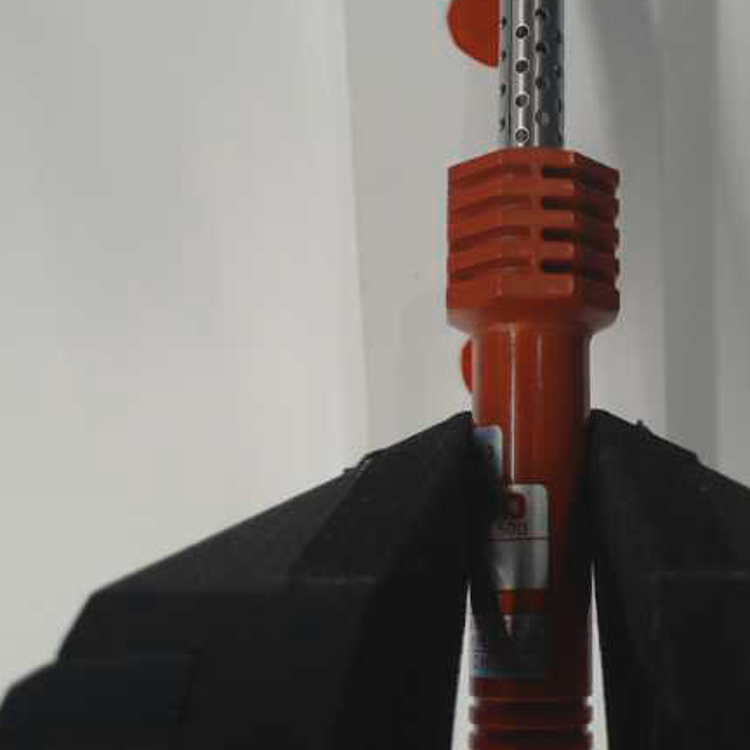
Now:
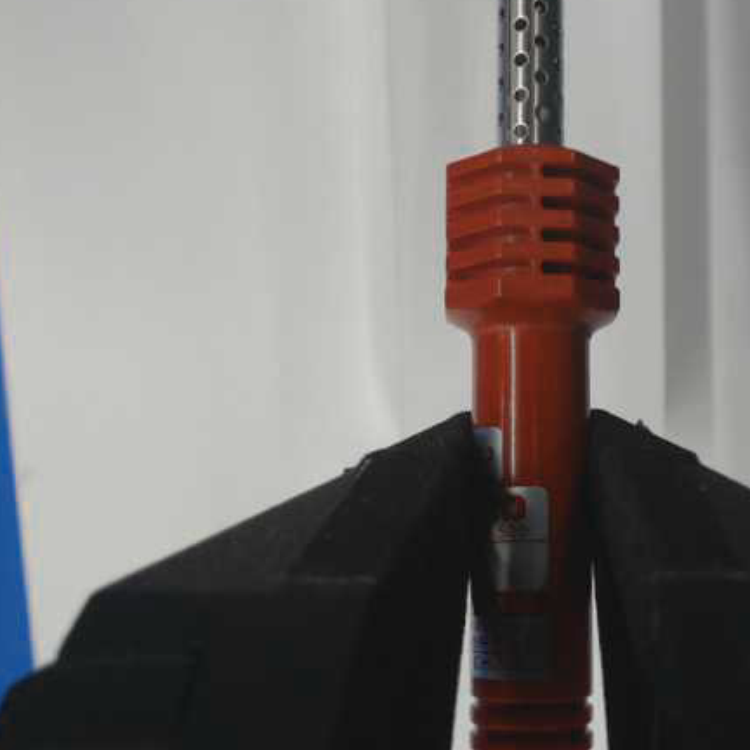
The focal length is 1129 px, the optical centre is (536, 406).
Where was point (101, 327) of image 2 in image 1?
[53, 489]
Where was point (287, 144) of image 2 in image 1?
[247, 289]
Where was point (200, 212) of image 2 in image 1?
[155, 364]
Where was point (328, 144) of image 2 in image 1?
[292, 288]
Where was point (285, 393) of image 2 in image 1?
hidden
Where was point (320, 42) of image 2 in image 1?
[279, 176]
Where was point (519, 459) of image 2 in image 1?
moved
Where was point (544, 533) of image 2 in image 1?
moved
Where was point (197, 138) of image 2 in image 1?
[148, 284]
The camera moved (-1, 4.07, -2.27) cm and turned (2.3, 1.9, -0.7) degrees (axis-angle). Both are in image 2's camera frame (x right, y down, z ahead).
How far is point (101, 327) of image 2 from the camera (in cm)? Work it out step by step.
Same point in image 1: (53, 489)
Lens distortion: small
Corrected for the turn = (53, 489) rotated by (-2.3, -1.9, 0.7) degrees = (5, 530)
Disparity in y = 530 - 327 = 203 px
Pixels from centre = 530 - 406 = 124 px
Depth = (focal length * move down - pixels from centre * move ahead) / disparity = (1129 * 4.07 - 124 * (-2.27)) / 203 = (4595.03 - (-281.48)) / 203 = 4876.51 / 203 = 24.0 cm
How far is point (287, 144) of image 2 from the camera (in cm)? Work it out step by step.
Same point in image 1: (247, 289)
Lens distortion: small
Corrected for the turn = (247, 289) rotated by (-2.3, -1.9, 0.7) degrees = (209, 330)
Disparity in y = 330 - 144 = 186 px
Pixels from centre = 330 - 406 = -76 px
Depth = (focal length * move down - pixels from centre * move ahead) / disparity = (1129 * 4.07 - (-76) * (-2.27)) / 186 = (4595.03 - 172.52) / 186 = 4422.51 / 186 = 23.8 cm
